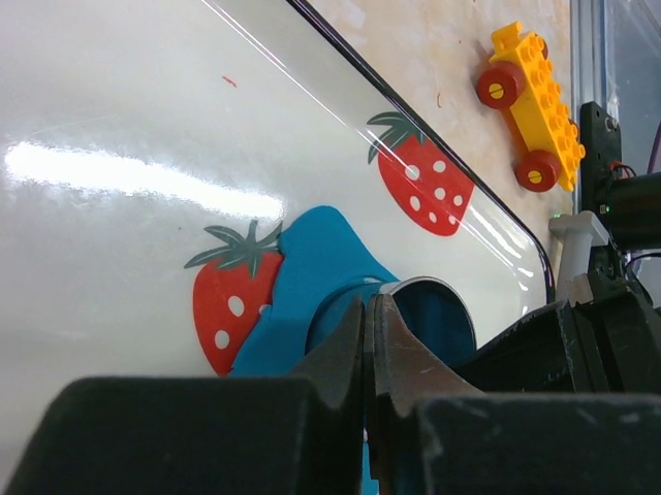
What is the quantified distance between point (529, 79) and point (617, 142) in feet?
0.679

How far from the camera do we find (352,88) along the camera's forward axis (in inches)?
7.99

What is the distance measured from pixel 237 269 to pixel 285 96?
0.072m

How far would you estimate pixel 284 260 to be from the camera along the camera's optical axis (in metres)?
0.173

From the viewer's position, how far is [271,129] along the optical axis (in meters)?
0.175

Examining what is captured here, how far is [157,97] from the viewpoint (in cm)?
14.9

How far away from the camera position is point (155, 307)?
0.143m

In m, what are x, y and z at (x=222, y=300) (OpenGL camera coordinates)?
(-0.037, -0.018, -0.157)

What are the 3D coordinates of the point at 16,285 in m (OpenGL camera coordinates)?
(-0.081, -0.010, -0.123)

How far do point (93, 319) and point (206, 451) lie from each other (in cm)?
11.8

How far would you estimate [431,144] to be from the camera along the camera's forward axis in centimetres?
23.4

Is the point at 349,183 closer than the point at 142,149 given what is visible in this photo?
No

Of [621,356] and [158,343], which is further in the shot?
[158,343]

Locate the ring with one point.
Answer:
[445, 283]

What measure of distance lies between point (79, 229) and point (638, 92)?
22.45 inches

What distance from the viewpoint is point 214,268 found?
156 millimetres

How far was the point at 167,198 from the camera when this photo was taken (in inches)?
5.85
